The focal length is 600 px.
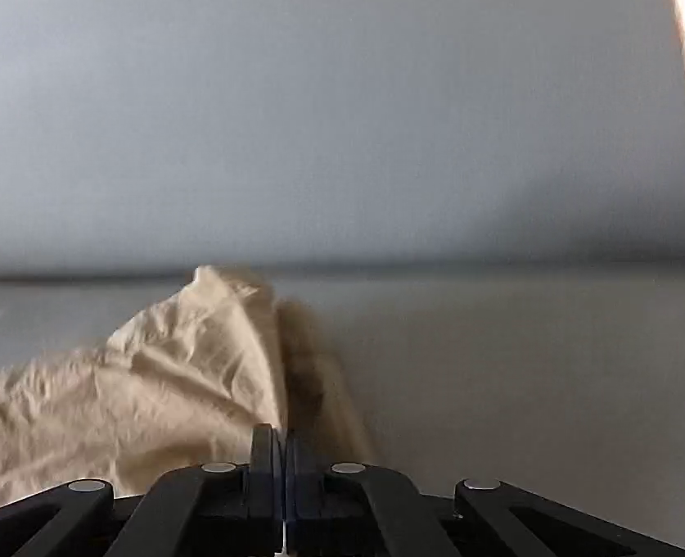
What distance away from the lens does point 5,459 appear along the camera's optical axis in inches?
7.31

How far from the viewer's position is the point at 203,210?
0.888 ft

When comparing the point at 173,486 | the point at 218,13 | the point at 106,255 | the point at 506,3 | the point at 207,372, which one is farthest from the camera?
the point at 106,255

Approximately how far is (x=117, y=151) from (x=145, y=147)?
0.054 ft

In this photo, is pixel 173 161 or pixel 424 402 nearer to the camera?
pixel 424 402

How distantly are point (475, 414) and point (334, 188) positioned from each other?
0.108m

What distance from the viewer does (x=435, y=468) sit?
0.568 ft

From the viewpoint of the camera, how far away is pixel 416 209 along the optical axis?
9.40 inches

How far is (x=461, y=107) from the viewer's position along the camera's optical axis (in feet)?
0.713

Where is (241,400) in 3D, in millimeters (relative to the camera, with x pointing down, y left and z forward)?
(32, 26, 159)

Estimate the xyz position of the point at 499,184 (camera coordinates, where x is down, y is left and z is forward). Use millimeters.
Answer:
(-35, -58, 224)

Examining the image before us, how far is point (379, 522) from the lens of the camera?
79 millimetres

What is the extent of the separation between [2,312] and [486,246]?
24.4 centimetres

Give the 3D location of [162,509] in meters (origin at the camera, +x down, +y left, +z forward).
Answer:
(0.032, 0.025, 0.080)

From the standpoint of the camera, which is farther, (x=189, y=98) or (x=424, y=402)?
(x=189, y=98)

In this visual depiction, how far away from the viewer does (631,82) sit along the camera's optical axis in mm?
191

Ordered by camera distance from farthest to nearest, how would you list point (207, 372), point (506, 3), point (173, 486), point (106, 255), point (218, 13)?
point (106, 255)
point (218, 13)
point (506, 3)
point (207, 372)
point (173, 486)

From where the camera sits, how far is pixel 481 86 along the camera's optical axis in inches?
8.34

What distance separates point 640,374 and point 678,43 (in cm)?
11.2

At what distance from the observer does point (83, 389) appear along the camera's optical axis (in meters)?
0.187

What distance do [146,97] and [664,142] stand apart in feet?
0.693

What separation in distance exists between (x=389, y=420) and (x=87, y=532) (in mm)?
126
